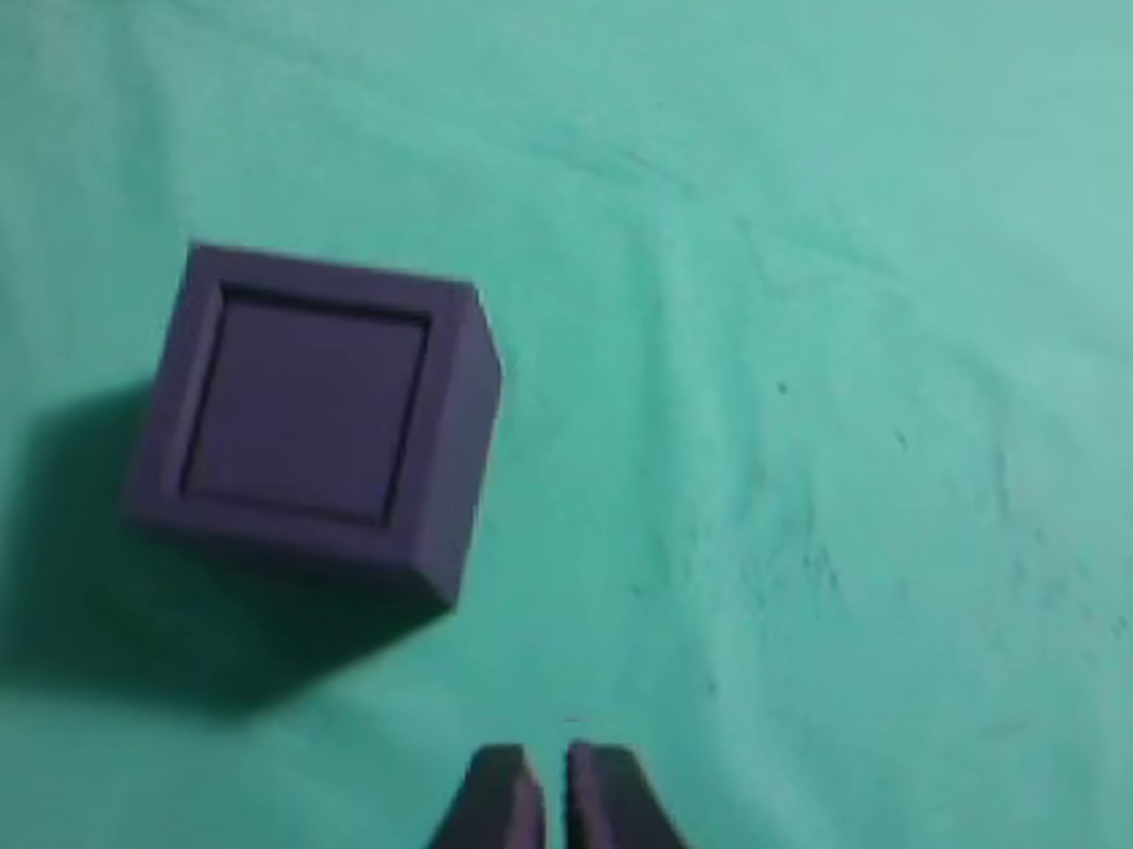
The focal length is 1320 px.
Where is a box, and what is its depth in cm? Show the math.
Pixel: (450, 466)
Edges: (288, 554), (364, 270)
Apparent span = √((364 − 288)² + (554 − 270)²) = 294 px
Real span ≈ 8.2 cm
Depth = focal length × real span ÷ apparent span = 1320 × 8.2 ÷ 294 = 36.8 cm
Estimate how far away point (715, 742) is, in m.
0.405
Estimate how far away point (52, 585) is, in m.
0.433
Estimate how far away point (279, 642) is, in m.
0.423
